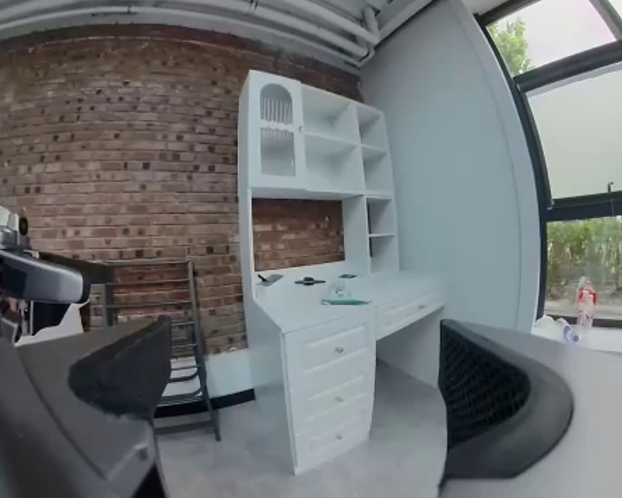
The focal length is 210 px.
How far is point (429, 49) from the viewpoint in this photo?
102.8cm

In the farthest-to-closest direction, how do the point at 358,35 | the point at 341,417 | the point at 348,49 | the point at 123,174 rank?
the point at 348,49 → the point at 358,35 → the point at 123,174 → the point at 341,417

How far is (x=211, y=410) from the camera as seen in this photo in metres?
0.909

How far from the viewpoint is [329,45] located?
1.270 metres

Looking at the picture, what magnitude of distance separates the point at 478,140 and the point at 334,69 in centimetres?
138.5

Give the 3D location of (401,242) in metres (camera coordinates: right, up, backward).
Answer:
(0.659, 0.037, -1.478)

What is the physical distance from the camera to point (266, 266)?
1.286 meters

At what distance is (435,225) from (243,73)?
5.465 ft

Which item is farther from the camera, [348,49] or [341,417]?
[348,49]

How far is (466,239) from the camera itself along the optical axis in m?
1.116

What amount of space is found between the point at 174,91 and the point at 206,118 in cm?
27.8

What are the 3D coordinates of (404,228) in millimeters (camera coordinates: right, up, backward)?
(672, 135, -1448)

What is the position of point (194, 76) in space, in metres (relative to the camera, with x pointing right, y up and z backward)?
(-0.738, 1.087, -0.967)

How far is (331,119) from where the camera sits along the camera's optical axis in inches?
54.11

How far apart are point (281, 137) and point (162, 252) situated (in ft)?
2.901

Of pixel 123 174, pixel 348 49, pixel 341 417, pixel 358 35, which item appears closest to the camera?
pixel 341 417

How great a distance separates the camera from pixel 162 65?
33.47 inches

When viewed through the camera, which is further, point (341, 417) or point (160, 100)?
point (160, 100)

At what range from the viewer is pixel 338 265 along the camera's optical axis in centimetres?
145.4

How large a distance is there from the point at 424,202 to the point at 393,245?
36.0 cm

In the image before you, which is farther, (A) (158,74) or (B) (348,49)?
(B) (348,49)

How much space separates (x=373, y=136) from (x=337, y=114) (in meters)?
0.328

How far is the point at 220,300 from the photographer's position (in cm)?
115.4
